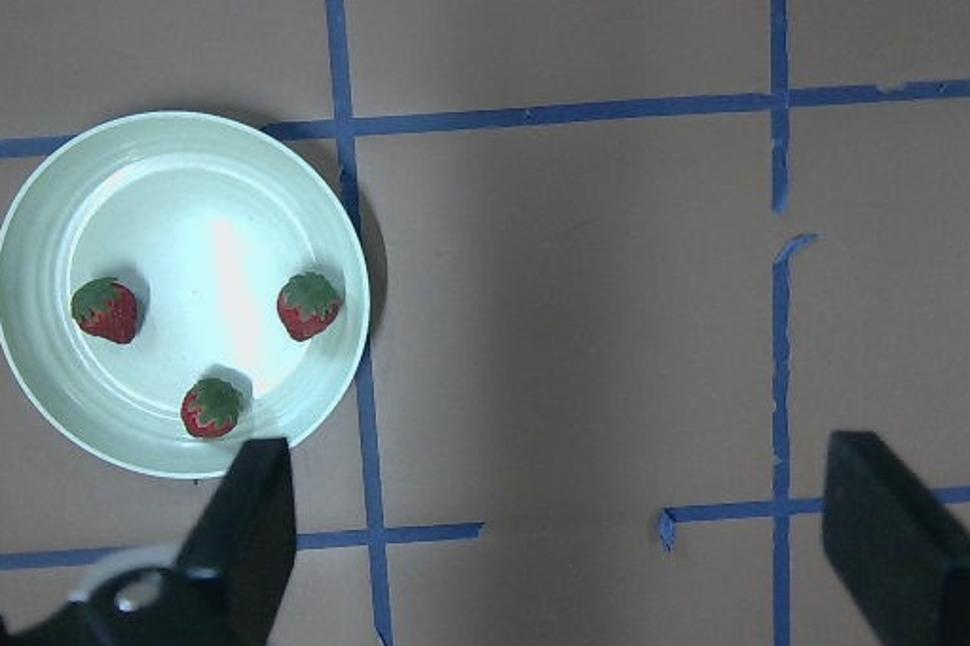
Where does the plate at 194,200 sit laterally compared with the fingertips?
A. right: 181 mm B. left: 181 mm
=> B
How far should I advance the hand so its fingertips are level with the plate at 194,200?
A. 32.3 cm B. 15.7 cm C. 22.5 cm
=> A
